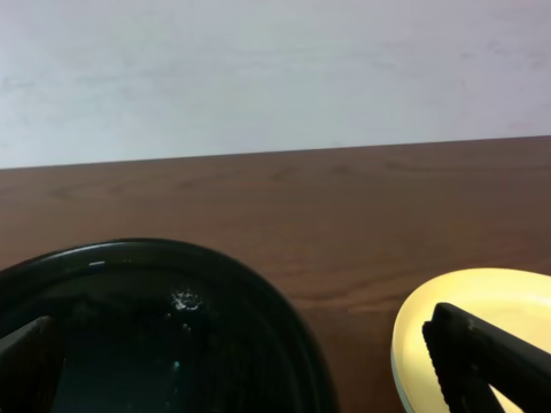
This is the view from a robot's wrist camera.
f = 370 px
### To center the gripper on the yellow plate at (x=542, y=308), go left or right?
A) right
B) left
A

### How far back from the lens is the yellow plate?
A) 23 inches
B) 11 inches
B

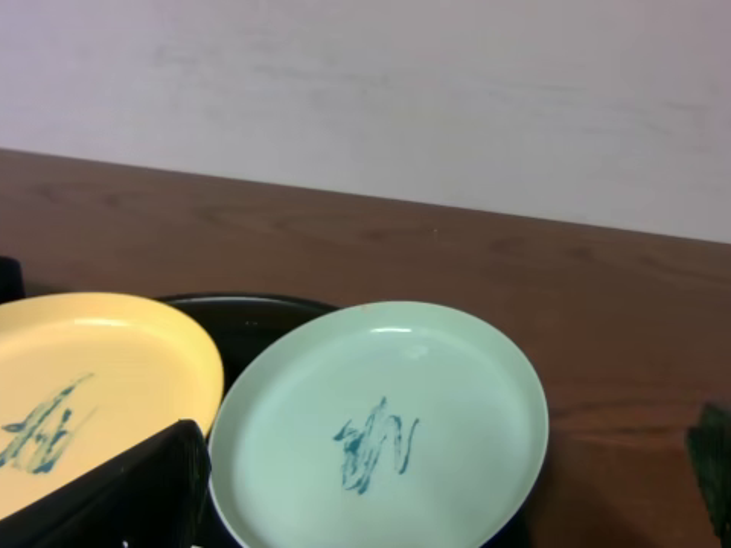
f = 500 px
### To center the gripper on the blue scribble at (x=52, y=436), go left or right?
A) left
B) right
A

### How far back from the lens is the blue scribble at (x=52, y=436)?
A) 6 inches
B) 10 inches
B

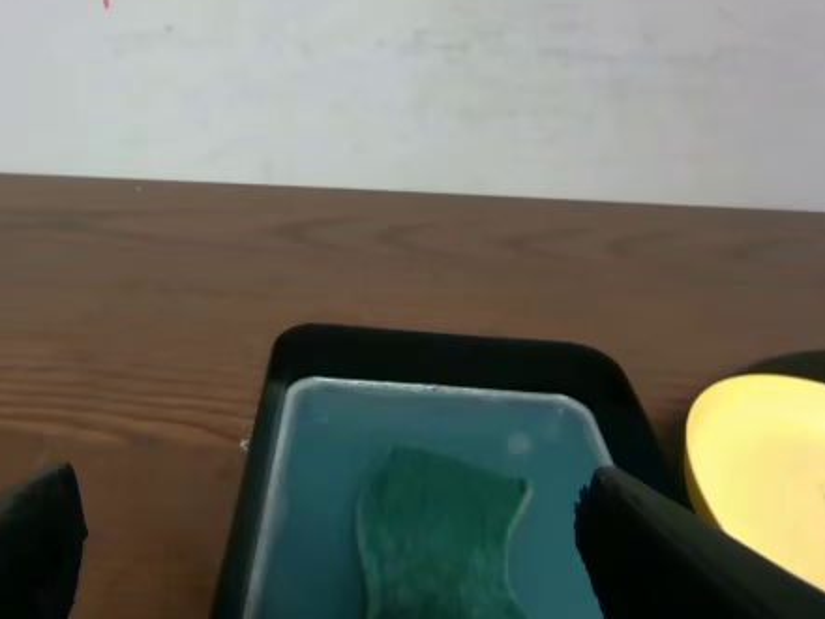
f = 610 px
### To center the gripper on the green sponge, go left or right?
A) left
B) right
B

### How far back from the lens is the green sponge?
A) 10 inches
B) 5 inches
A

